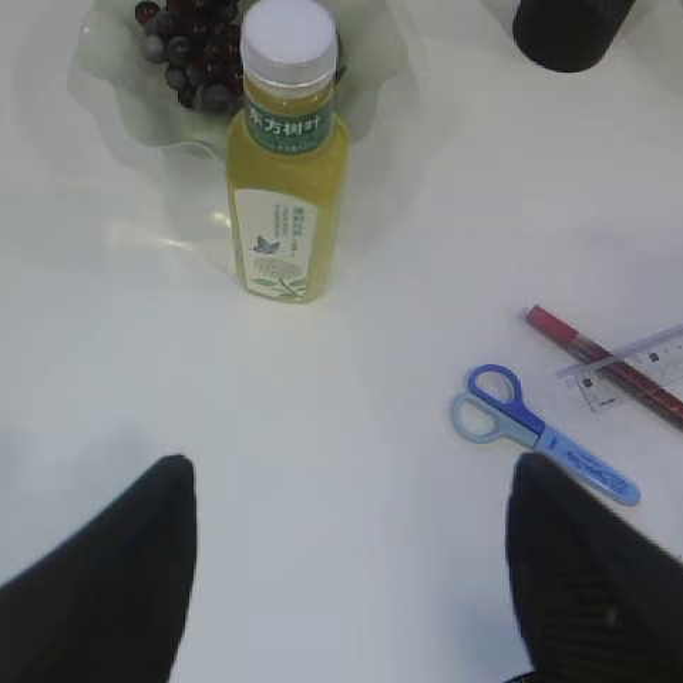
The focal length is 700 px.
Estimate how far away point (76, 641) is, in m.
0.071
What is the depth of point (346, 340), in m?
0.455
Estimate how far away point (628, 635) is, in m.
0.075
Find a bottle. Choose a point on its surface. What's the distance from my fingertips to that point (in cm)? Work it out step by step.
Where the fingertips would meet: pixel (354, 502), depth ≈ 12.0 cm
Bottle: pixel (288, 150), depth ≈ 32.7 cm
Forward = object depth - fingertip depth = 32.7 - 12.0 = 20.7 cm
Right of the fingertips ≈ -2.7 cm
Down from the fingertips ≈ -11.0 cm
Straight-line distance = √(forward² + right² + down²) = √(20.7² + (-2.7)² + (-11.0)²) = 23.6 cm
